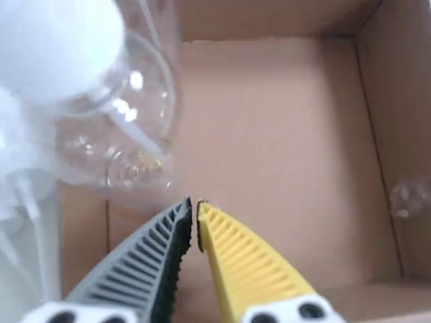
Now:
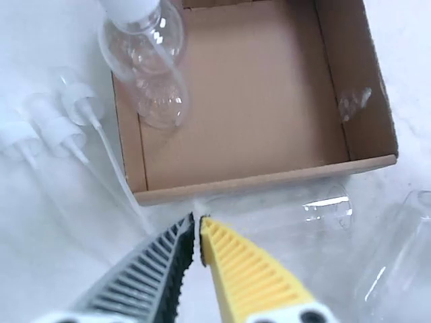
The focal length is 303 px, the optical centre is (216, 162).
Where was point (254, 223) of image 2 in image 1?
out of view
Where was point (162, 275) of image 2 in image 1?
on the gripper
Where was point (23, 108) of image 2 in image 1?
out of view
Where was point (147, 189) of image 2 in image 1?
hidden
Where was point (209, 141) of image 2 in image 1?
hidden
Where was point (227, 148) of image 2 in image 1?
hidden
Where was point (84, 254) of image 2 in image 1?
out of view
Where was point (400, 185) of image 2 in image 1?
out of view
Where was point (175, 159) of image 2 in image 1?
hidden
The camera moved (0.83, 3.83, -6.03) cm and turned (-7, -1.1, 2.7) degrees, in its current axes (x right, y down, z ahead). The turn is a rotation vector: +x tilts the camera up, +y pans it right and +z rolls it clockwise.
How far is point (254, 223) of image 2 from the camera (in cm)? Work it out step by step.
In image 1: out of view, so can't triangulate
Depth by eye ≈ 21.8 cm
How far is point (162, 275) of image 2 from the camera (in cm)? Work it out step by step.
In image 1: it moves with the camera, so can't triangulate
Depth by eye ≈ 9.2 cm
